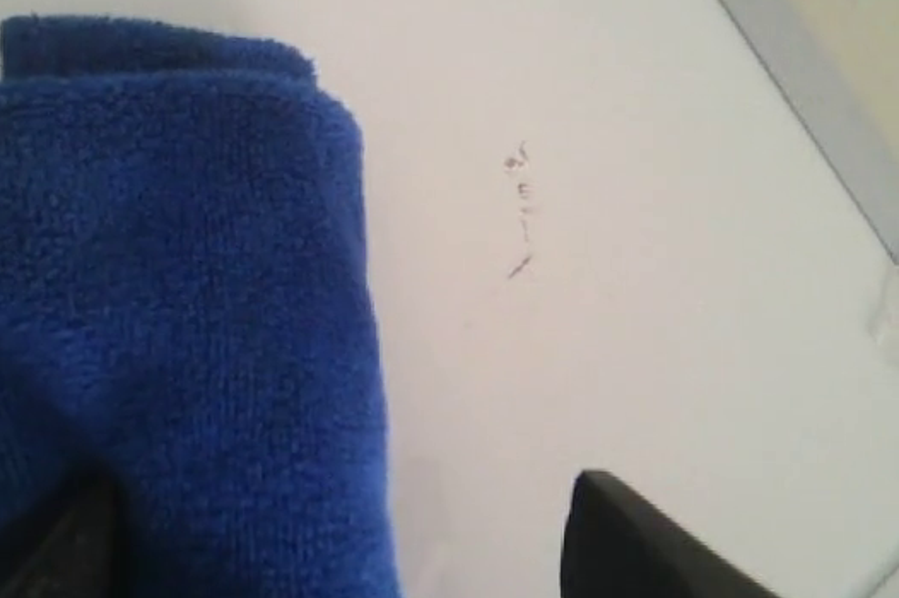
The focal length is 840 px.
estimated depth of the blue cloth seen at [122, 255] = 11 cm
the blue cloth seen at [122, 255] side relative to gripper (left/right) = left
the blue cloth seen at [122, 255] vert. offset from the tool axis, wrist cam = up 4 cm
